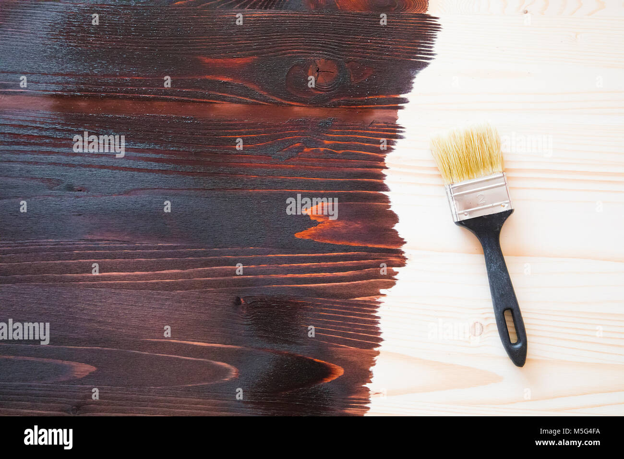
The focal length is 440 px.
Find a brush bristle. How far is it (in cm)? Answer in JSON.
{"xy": [468, 153], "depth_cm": 36.6}
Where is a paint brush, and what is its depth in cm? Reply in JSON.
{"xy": [484, 212], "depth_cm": 36.4}
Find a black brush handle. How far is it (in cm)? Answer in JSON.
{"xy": [499, 280], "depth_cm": 36.5}
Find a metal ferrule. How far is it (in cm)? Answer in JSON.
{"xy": [478, 197], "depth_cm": 36.6}
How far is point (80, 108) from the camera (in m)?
0.381
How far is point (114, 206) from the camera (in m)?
0.375
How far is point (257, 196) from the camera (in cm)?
37.8
